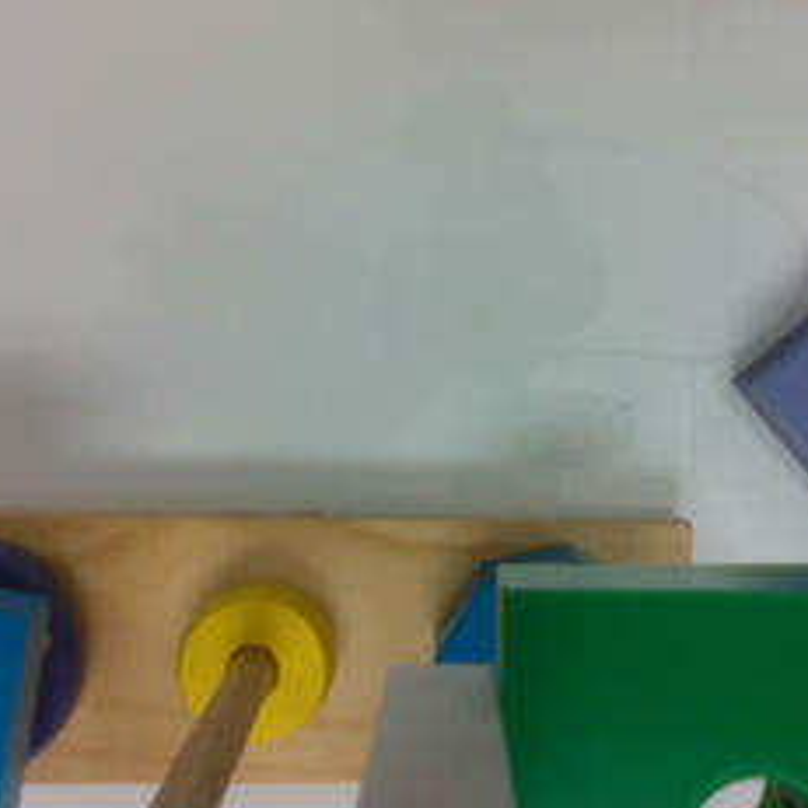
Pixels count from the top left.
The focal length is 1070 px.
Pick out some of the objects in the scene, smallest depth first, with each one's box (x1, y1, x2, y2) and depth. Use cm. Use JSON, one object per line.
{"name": "blue block", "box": [437, 546, 584, 668], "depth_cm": 31.8}
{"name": "yellow ring", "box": [178, 584, 336, 745], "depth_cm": 32.5}

